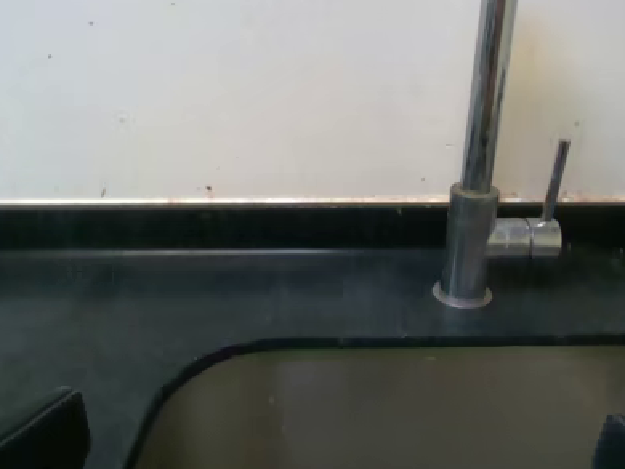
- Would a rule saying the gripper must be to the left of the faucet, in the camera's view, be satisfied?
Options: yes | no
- yes
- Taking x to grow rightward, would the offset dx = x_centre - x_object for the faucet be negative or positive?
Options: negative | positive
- negative
